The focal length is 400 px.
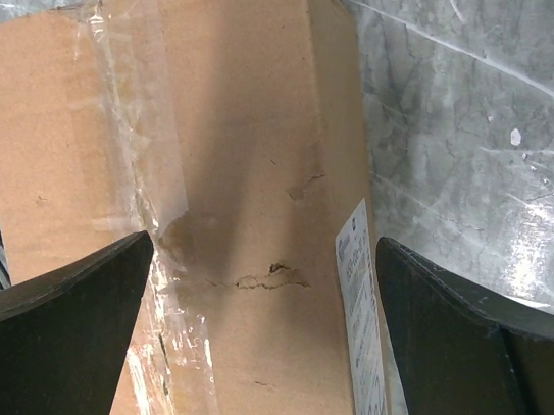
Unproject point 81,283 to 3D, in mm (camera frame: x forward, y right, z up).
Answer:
(99, -48, -19)

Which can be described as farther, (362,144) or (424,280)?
(362,144)

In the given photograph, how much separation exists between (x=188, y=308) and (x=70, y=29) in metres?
0.120

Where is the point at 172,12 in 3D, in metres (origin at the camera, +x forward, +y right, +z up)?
(0.139, -0.037, 0.069)

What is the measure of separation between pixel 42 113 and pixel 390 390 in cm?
24.1

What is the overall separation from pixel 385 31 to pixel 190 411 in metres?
0.208

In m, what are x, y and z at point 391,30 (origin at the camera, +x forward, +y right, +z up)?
(0.210, 0.061, 0.095)

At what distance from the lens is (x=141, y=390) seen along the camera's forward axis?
176mm

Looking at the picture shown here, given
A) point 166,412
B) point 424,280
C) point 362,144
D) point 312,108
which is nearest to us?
point 424,280

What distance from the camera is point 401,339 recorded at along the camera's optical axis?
12.0cm

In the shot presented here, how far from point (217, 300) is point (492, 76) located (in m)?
0.172

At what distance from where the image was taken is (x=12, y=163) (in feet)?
0.583

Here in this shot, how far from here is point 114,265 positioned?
118mm

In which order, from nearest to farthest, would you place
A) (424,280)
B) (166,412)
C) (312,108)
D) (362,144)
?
(424,280) → (312,108) → (166,412) → (362,144)

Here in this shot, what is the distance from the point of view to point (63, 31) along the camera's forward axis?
15.6 centimetres

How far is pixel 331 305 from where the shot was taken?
138 mm

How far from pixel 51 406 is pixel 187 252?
0.074m

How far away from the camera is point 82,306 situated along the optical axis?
100 millimetres

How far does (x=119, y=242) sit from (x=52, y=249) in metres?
0.069

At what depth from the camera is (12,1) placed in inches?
11.52

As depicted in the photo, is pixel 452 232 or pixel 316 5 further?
pixel 452 232

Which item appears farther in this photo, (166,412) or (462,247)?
(462,247)

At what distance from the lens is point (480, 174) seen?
0.685 feet
